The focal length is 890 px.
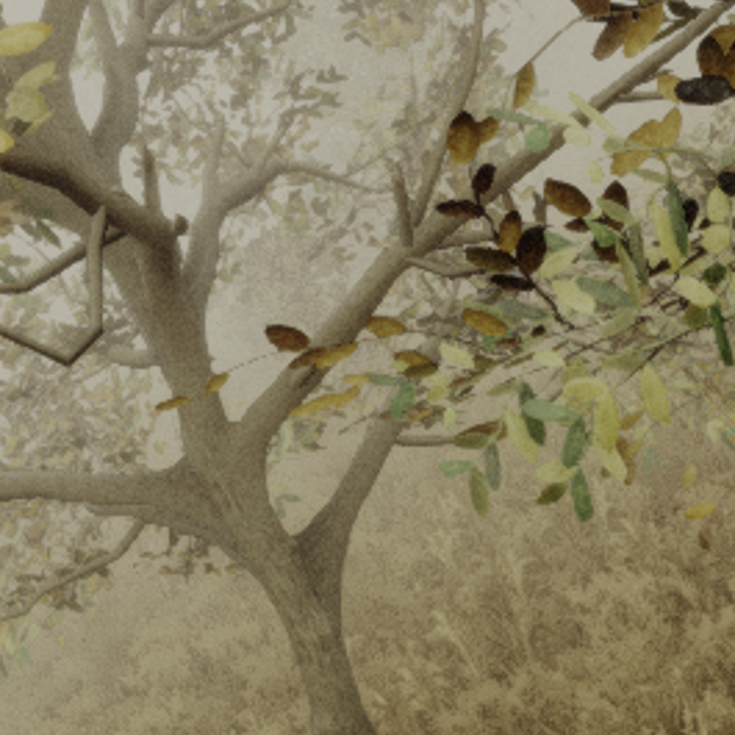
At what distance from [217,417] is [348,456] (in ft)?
22.0

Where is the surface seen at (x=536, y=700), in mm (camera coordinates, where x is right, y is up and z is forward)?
(931, -1910, 5016)

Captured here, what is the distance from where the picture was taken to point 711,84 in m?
1.46

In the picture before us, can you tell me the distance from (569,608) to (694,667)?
1.02 meters

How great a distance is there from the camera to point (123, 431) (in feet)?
23.2

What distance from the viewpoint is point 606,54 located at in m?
1.65

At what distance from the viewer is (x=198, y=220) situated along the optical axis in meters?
4.66

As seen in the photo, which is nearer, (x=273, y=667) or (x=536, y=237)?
(x=536, y=237)

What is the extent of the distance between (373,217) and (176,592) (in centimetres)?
968

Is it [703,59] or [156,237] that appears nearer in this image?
[703,59]

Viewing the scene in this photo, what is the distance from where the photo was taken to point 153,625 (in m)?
7.84

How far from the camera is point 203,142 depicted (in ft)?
20.9

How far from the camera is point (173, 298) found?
3.51 meters

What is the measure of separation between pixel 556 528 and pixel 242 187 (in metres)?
3.33

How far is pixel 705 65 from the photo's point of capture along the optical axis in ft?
4.71

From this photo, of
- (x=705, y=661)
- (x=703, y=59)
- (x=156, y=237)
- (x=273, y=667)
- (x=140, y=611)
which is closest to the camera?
(x=703, y=59)

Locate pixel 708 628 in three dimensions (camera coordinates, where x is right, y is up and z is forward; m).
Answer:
(1.79, -1.44, 4.97)

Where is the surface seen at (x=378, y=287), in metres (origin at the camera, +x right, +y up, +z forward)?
(0.01, 0.26, 3.34)

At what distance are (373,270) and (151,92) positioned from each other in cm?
266

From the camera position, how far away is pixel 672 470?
6768mm

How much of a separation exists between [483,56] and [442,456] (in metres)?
3.60

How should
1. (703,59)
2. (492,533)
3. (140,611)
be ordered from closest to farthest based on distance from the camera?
(703,59), (492,533), (140,611)

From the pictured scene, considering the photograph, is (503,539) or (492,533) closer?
(503,539)
